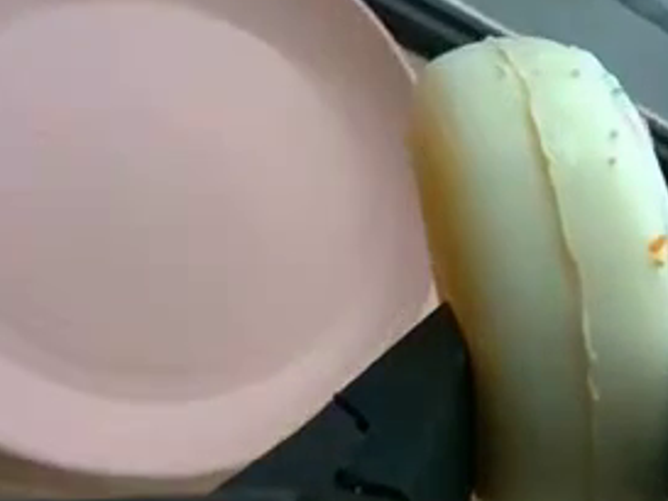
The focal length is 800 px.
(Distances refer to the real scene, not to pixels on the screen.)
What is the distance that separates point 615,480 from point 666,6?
2.054 m

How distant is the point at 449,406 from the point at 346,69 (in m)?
0.263

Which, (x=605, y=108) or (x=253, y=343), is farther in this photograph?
(x=253, y=343)

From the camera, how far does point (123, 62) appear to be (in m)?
0.300

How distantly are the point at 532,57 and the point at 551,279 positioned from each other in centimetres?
3.0

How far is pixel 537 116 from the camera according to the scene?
0.293ft

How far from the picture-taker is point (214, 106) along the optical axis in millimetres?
309

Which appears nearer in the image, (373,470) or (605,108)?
(373,470)

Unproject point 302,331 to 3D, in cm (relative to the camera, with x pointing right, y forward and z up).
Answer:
(-1.0, 29.6, -2.9)

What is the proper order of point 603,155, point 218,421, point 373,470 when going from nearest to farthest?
1. point 373,470
2. point 603,155
3. point 218,421

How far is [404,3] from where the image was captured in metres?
0.344

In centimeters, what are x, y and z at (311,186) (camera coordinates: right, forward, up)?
(-0.7, 31.6, 2.5)

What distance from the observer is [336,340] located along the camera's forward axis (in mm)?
295

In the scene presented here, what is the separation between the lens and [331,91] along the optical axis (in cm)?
32.4

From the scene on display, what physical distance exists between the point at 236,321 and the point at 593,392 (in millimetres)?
215

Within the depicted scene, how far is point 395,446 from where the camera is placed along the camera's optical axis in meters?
0.067

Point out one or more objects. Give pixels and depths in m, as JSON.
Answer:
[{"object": "white donut", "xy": [559, 331], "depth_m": 0.083}]

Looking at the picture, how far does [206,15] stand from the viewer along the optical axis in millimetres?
315
